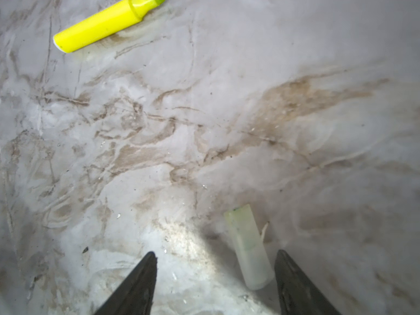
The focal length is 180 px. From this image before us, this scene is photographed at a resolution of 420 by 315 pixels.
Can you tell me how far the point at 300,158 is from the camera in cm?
9.5

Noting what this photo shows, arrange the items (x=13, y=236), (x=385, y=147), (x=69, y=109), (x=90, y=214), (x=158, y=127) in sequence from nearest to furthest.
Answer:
(x=385, y=147) → (x=158, y=127) → (x=90, y=214) → (x=69, y=109) → (x=13, y=236)

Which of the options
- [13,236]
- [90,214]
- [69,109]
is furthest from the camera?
[13,236]

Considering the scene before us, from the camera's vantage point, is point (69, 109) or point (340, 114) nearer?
point (340, 114)

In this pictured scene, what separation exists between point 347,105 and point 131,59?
0.15m

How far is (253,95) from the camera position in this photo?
0.11m

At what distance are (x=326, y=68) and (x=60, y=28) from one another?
257 mm

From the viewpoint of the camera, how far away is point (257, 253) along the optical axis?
0.10 metres

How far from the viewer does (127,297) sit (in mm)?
67

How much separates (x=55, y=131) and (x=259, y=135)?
20.5 cm

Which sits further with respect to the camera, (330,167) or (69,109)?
(69,109)

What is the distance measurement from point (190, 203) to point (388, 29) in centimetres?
13.3

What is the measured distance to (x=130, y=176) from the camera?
14.4 cm

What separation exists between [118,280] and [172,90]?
0.14 m

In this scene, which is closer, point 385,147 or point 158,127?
point 385,147

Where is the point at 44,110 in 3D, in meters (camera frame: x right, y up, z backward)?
(-0.177, 0.047, -0.202)

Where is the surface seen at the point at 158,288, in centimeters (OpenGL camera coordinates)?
(-3.5, -8.4, -12.8)

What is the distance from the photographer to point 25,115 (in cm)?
21.8

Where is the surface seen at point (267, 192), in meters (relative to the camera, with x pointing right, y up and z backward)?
(0.032, -0.018, -0.101)

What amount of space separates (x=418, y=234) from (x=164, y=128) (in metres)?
0.14

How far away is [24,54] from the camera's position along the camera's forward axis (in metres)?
0.23

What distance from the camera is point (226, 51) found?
0.380 feet

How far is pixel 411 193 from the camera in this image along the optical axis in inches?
2.99
